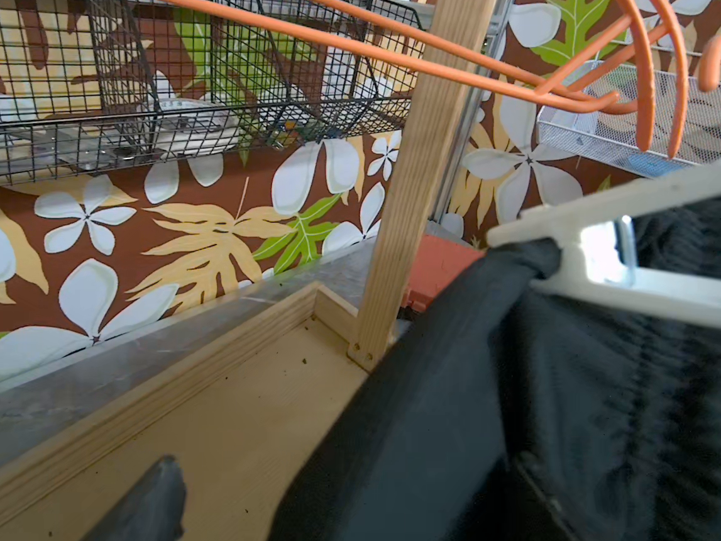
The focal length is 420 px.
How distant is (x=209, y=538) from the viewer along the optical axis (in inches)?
15.20

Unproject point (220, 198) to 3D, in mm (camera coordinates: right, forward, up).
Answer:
(-194, 569, 94)

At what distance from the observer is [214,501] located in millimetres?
410

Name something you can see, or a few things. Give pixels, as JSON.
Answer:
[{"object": "whitish clothespin", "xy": [708, 299]}]

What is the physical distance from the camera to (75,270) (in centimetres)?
47.6

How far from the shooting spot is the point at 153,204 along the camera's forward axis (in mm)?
504

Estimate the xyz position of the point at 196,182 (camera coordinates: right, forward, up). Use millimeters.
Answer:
(-212, 528, 107)

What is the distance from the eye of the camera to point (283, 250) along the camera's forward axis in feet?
2.342

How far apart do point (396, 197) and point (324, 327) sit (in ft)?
0.785

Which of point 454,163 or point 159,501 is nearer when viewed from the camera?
point 159,501

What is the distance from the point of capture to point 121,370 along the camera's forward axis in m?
0.497

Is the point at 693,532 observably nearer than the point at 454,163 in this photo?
Yes

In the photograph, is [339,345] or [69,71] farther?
[339,345]

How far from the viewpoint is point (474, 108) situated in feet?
2.855

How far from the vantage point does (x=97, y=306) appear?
521 millimetres

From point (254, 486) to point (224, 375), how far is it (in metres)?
0.133

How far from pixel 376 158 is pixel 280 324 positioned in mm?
353

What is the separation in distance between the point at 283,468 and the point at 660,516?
15.58 inches
